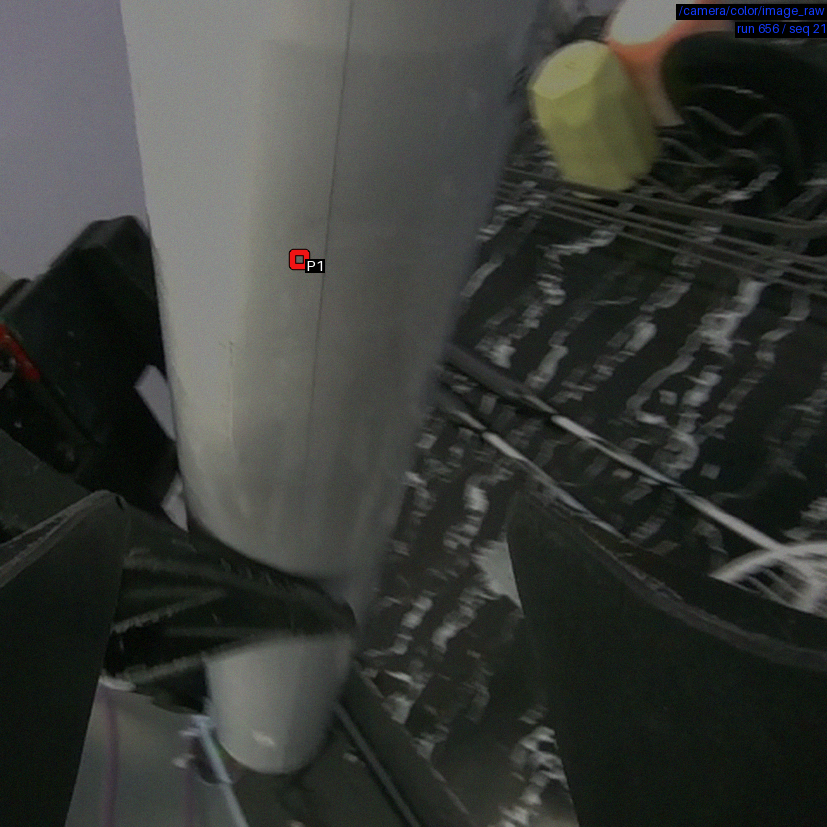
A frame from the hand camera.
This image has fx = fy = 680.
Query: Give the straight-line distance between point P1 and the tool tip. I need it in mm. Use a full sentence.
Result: The distance separating point P1 from the fingertips is 57 mm.
